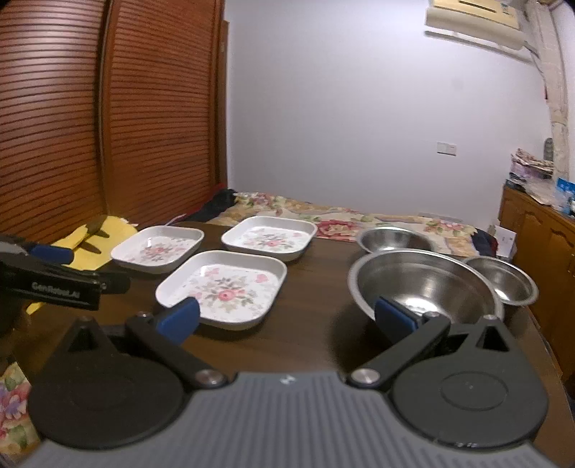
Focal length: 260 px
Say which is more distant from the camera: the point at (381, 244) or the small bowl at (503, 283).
point at (381, 244)
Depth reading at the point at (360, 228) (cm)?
128.3
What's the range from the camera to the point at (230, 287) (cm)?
34.3
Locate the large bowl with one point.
(424, 284)
